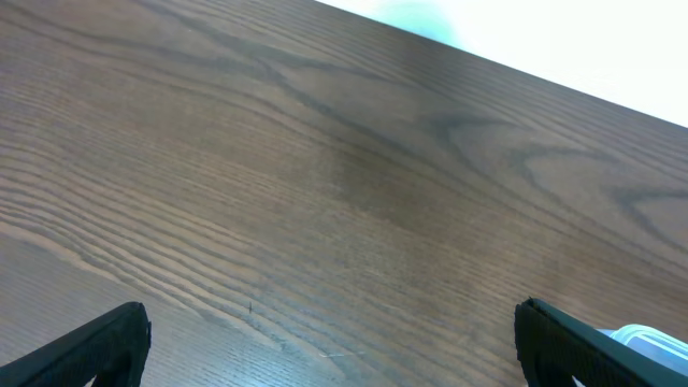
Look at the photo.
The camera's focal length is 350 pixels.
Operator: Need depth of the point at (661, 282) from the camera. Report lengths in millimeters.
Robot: Around 329 mm.
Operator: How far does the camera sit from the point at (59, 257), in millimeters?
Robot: Its depth is about 321 mm.
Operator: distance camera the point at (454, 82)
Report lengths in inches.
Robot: The point at (454, 82) sits about 15 in away.
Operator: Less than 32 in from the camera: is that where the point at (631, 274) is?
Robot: yes
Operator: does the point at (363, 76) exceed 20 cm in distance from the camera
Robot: yes
